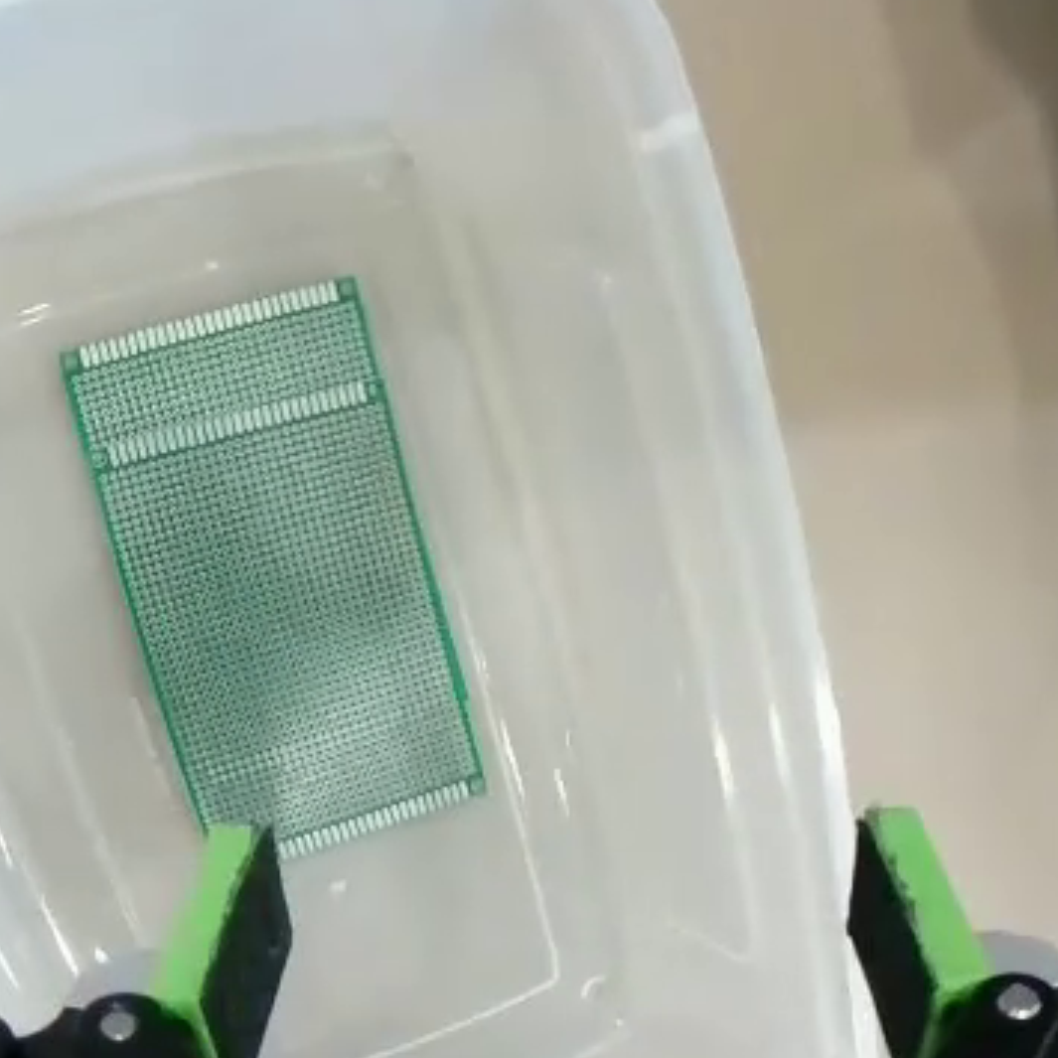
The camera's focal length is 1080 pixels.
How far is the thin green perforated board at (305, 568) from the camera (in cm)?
28.6
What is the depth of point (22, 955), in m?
0.255
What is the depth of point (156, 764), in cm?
26.7
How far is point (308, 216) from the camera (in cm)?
26.8
